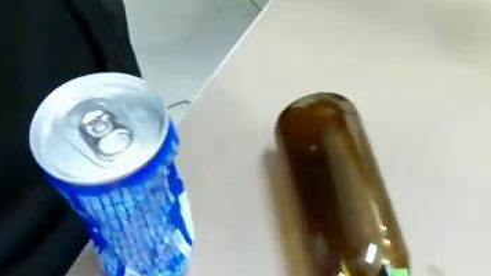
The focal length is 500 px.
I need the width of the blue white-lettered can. 44 mm
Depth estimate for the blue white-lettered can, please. 174 mm
